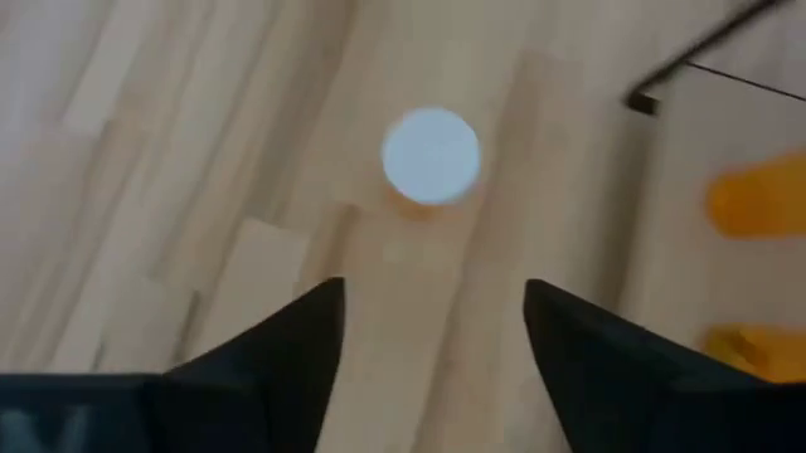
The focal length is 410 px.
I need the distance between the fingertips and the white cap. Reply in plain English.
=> That's about 9.5 centimeters.
